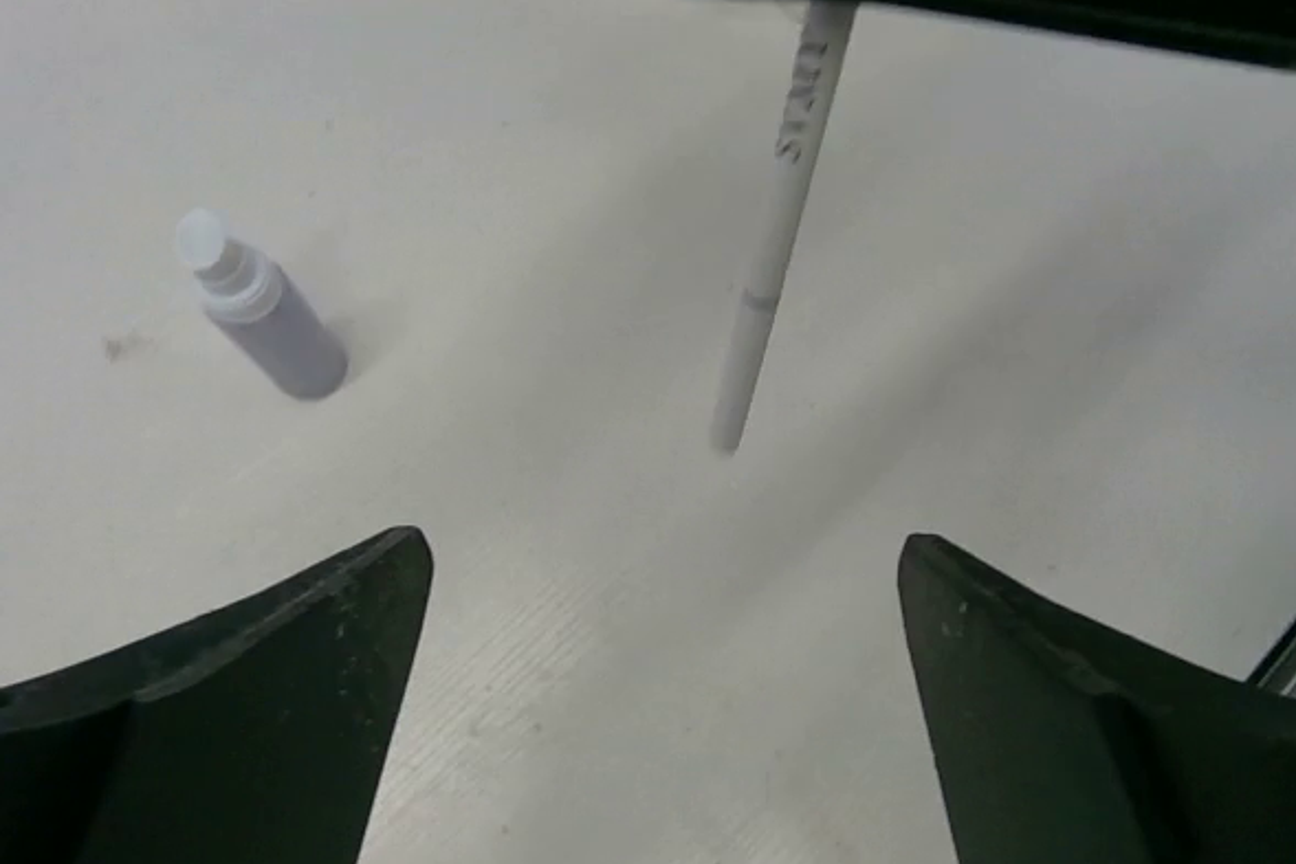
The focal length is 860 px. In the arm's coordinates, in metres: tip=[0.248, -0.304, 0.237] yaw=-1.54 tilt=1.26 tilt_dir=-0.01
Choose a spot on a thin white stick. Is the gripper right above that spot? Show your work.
Thin white stick: at (828, 18)
Where the gripper would land: (618, 684)
Offset right in the picture ≈ 0.017 m
Offset up in the picture ≈ 0.063 m
Picture right, in the arm's axes = (cos(yaw), sin(yaw)) = (cos(-1.54), sin(-1.54)) = (0.031, -1.000)
Picture up, in the arm's axes = (-sin(yaw), cos(yaw)) = (1.000, 0.031)
Move = offset right × picture right + offset up × picture up = 0.017 × (0.031, -1.000) + 0.063 × (1.000, 0.031) = (0.064, -0.015) m
Target = tip + move = (0.248, -0.304) + (0.064, -0.015) = (0.312, -0.319) m
Distance to move = √(0.064² + (-0.015)²) = 0.066 m
Lined up (within 0.02 m)? 0.066 ≥ 0.02, so no
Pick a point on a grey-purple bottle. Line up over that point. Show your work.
Grey-purple bottle: at (251, 300)
Where the gripper would land: (618, 684)
Offset right in the picture ≈ -0.135 m
Offset up in the picture ≈ 0.119 m
Picture right, in the arm's axes = (cos(yaw), sin(yaw)) = (cos(-1.54), sin(-1.54)) = (0.031, -1.000)
Picture up, in the arm's axes = (-sin(yaw), cos(yaw)) = (1.000, 0.031)
Move = offset right × picture right + offset up × picture up = -0.135 × (0.031, -1.000) + 0.119 × (1.000, 0.031) = (0.115, 0.139) m
Target = tip + move = (0.248, -0.304) + (0.115, 0.139) = (0.363, -0.165) m
Distance to move = √(0.115² + 0.139²) = 0.180 m
Lined up before the move (within 0.02 m)? 0.180 ≥ 0.02, so no
